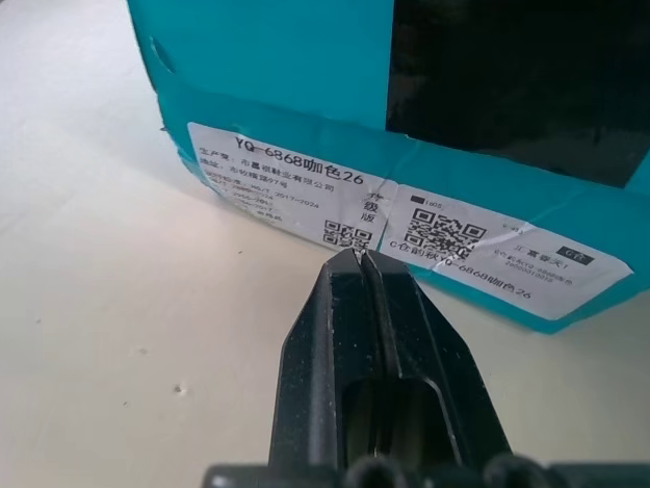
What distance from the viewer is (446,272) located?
0.127 meters

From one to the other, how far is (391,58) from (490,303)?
0.087m

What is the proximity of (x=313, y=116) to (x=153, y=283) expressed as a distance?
0.280ft

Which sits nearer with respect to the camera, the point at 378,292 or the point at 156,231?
the point at 378,292

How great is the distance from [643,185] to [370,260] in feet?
0.183

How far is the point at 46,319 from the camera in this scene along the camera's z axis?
0.136 meters

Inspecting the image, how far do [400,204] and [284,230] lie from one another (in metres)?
0.055

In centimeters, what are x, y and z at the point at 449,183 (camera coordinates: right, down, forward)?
(3.0, -1.5, 10.0)

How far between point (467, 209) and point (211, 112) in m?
0.075

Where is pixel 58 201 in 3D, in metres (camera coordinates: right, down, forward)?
(-0.105, -0.017, 0.160)

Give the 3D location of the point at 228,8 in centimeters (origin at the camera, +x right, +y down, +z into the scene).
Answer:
(-2.1, -5.1, 8.8)

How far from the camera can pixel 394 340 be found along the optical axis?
65mm

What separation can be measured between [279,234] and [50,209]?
0.090 metres

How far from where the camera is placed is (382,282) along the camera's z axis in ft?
0.256

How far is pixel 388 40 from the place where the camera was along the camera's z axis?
8.0cm

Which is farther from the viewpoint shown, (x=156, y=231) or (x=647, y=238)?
(x=156, y=231)

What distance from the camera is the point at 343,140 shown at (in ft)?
0.341

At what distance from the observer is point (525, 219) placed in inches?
3.85

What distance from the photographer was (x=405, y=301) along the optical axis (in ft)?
0.240

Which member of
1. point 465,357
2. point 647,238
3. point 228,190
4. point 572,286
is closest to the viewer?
point 465,357

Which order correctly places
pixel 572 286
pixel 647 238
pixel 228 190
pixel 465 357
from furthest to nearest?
1. pixel 228 190
2. pixel 572 286
3. pixel 647 238
4. pixel 465 357

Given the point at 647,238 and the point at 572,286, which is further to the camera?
the point at 572,286

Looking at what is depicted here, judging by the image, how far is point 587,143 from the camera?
79 millimetres
